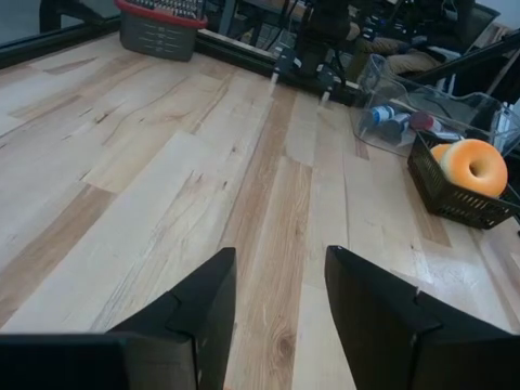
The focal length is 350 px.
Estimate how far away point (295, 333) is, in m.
0.255
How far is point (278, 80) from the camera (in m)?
0.693
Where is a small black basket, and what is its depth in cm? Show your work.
Pixel: (481, 211)
Endpoints: (409, 157), (502, 221)
Apparent span = √((502 - 409)² + (221 - 157)²) = 113 px
Real span ≈ 14.9 cm
Distance from the camera = focal length × real span / apparent span = 350 × 14.9 / 113 = 46.2 cm
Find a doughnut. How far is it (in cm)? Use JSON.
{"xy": [440, 150], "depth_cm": 46.9}
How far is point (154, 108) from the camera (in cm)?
45.9
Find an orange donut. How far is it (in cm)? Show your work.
Pixel: (473, 166)
Endpoints: (468, 187), (485, 142)
Apparent span = √((485 - 468)² + (187 - 142)²) = 48 px
Real span ≈ 5.8 cm
Distance from the camera = focal length × real span / apparent span = 350 × 5.8 / 48 = 42.3 cm
